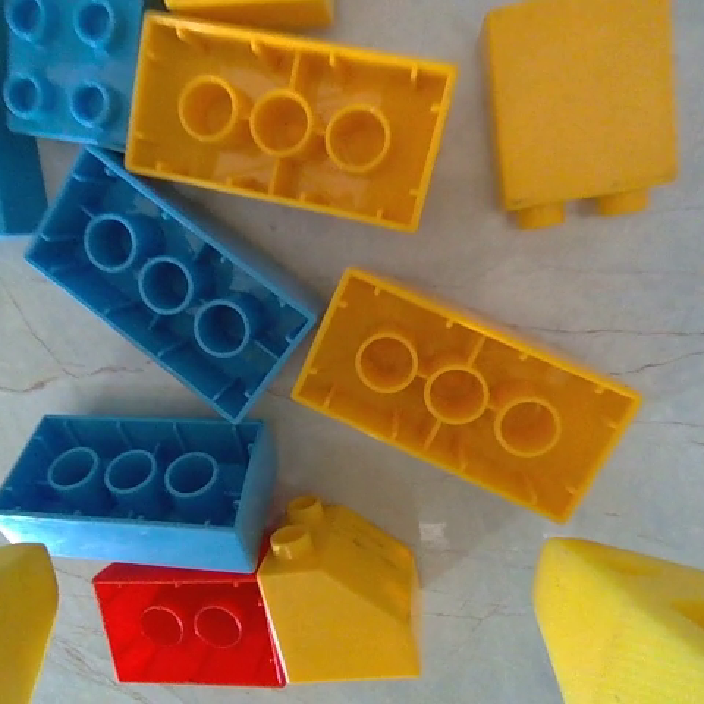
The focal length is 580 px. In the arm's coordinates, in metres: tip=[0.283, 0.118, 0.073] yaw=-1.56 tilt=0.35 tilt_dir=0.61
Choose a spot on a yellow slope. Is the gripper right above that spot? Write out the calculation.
Yellow slope: at (333, 602)
Spot straight below the gripper: (337, 447)
Gap right in the picture ~ 0.003 m
Gap up in the picture ~ -0.026 m
Picture right, in the arm's axes = (cos(yaw), sin(yaw)) = (cos(-1.56), sin(-1.56)) = (0.011, -1.000)
Picture up, in the arm's axes = (-sin(yaw), cos(yaw)) = (1.000, 0.011)
Move = gap right * picture right + gap up * picture up = 0.003 * (0.011, -1.000) + (-0.026) * (1.000, 0.011) = (-0.026, -0.003) m
Goal = tip + move = (0.283, 0.118) + (-0.026, -0.003) = (0.257, 0.115) m
Distance to move = sqrt((-0.026)**2 + (-0.003)**2) = 0.026 m
Lined up (within 0.02 m)? 0.026 >= 0.02, so no
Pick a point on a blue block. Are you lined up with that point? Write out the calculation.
Blue block: at (138, 492)
Spot straight below the gripper: (337, 447)
Gap right in the picture ~ -0.044 m
Gap up in the picture ~ -0.005 m
Picture right, in the arm's axes = (cos(yaw), sin(yaw)) = (cos(-1.56), sin(-1.56)) = (0.011, -1.000)
Picture up, in the arm's axes = (-sin(yaw), cos(yaw)) = (1.000, 0.011)
Move = gap right * picture right + gap up * picture up = -0.044 * (0.011, -1.000) + (-0.005) * (1.000, 0.011) = (-0.005, 0.044) m
Goal = tip + move = (0.283, 0.118) + (-0.005, 0.044) = (0.278, 0.162) m
Distance to move = sqrt((-0.005)**2 + 0.044**2) = 0.044 m
Lined up (within 0.02 m)? 0.044 >= 0.02, so no
